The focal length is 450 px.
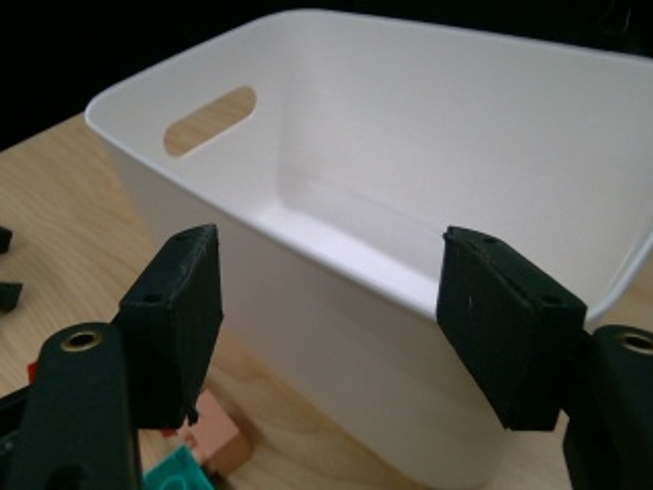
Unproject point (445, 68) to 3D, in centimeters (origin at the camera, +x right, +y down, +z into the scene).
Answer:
(7.1, -10.5, 26.9)

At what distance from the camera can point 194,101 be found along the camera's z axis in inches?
11.36

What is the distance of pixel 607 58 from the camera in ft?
0.706

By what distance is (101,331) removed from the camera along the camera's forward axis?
2.59 inches

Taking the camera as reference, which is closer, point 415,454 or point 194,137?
point 415,454

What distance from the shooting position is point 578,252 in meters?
0.272

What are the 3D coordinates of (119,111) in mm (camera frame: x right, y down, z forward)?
(-120, -77, 247)

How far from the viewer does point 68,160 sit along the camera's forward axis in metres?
0.483

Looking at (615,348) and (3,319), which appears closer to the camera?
(615,348)

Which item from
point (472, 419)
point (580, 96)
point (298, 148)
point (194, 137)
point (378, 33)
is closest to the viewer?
point (472, 419)

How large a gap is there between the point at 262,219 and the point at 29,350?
0.648 ft

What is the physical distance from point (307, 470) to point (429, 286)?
144 millimetres

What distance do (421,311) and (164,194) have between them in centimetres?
13.5

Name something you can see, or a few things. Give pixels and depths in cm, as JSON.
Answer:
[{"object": "pink block", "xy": [215, 433], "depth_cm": 21.6}]

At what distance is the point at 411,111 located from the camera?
30.0 centimetres

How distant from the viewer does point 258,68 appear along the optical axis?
0.316m

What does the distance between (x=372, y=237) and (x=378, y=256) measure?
19mm

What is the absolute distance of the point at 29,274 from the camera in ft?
1.163
